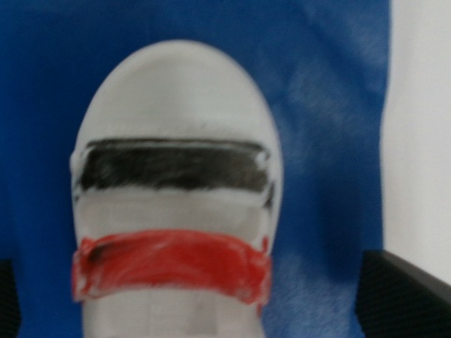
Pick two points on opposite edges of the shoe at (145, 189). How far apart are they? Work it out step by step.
True span ≈ 5.8 cm
Opposite edges: (71, 189), (281, 189)
Span in pixels = 281 - 71 = 210 px
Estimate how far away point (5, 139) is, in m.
0.12
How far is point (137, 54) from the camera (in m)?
0.11
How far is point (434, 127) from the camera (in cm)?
12.2
